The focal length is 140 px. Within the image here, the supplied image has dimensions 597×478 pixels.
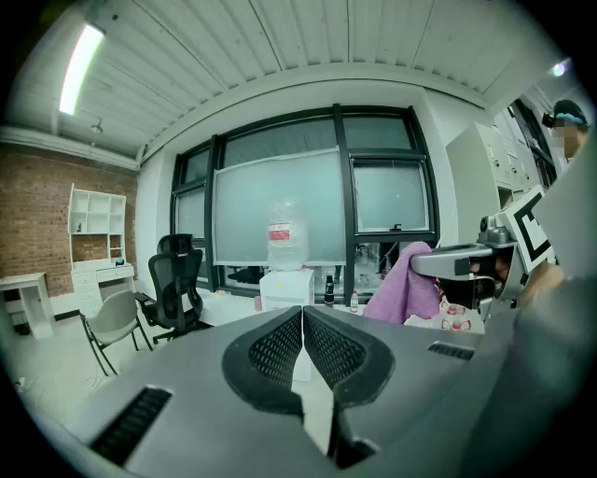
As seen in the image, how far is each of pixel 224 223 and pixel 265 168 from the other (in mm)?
845

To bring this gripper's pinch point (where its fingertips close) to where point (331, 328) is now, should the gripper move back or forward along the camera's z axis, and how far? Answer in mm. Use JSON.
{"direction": "back", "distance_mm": 38}

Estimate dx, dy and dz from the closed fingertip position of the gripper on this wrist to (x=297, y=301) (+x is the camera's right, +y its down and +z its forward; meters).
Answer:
(-0.020, 0.322, 0.686)

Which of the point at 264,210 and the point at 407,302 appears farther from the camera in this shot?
the point at 264,210

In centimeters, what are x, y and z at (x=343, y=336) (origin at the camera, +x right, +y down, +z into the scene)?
(2.3, 5.1, 6.2)

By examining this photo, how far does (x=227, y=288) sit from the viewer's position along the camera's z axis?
1.654 meters

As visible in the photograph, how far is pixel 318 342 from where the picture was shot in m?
0.080

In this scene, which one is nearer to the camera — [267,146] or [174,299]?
[174,299]

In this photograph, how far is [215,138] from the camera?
5.235 feet

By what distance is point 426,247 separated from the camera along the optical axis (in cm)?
15.6

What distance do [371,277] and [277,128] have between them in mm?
2129

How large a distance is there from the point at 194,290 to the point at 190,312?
225 millimetres

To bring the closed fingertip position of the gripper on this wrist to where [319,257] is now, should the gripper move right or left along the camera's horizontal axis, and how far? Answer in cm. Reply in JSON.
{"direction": "right", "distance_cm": 19.8}

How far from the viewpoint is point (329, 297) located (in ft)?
4.002

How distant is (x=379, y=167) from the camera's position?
4.070 ft

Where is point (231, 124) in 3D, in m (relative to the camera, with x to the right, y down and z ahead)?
(-0.900, -1.519, 1.480)

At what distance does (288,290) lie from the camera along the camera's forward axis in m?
0.769

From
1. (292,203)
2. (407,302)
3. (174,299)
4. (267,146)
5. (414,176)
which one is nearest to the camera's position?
(407,302)

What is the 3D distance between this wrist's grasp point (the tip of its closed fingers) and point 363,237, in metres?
1.279

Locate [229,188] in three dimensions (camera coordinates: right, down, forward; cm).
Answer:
(-88.9, -63.3, 162.9)

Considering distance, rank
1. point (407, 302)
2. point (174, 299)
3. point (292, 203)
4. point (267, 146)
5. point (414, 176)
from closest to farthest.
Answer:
point (407, 302) < point (292, 203) < point (174, 299) < point (414, 176) < point (267, 146)

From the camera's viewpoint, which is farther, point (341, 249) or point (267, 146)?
point (267, 146)

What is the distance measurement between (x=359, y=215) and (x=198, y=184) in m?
2.072

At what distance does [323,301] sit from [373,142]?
179.9 centimetres

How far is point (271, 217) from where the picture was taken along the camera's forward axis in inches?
32.39

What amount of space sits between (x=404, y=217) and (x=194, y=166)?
298.1 centimetres

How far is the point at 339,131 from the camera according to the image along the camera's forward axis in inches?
48.91
